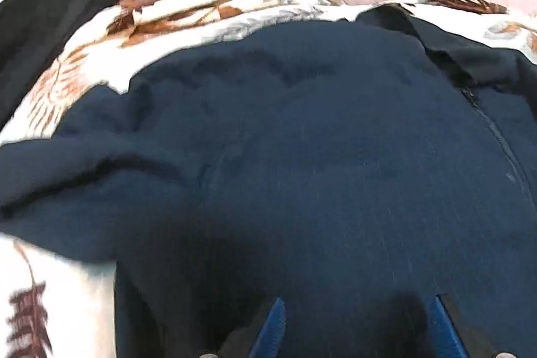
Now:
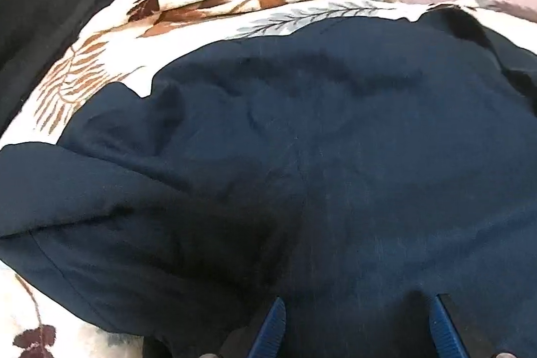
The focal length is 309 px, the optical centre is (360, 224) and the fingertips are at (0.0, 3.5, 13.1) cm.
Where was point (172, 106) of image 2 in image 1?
[144, 99]
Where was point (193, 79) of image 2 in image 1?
[160, 77]
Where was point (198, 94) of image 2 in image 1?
[165, 88]
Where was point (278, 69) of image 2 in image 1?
[229, 63]
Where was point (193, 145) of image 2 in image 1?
[160, 129]
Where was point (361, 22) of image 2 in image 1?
[305, 23]
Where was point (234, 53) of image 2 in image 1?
[194, 56]
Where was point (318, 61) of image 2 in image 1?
[260, 54]
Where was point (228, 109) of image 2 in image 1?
[189, 97]
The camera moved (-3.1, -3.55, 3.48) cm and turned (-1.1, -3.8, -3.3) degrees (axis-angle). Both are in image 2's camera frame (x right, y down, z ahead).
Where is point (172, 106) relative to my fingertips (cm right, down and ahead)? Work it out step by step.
Same point in image 1: (144, 99)
Lens distortion: too large to triangulate
Depth ≈ 14.0 cm
Right of the camera ≈ -10.4 cm
Down from the camera ≈ -6.6 cm
Offset = (right, down, depth) − fingertips = (-10.4, -6.6, 14.0) − (0.0, 3.5, 13.1) = (-10.4, -10.1, 0.9) cm
Between the fingers? no
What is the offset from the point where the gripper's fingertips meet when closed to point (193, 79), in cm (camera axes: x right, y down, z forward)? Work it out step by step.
Same point in image 1: (160, 77)
Lens distortion: too large to triangulate
Depth ≈ 14.8 cm
Right of the camera ≈ -9.8 cm
Down from the camera ≈ -8.6 cm
Offset = (right, down, depth) − fingertips = (-9.8, -8.6, 14.8) − (0.0, 3.5, 13.1) = (-9.8, -12.1, 1.7) cm
Between the fingers? no
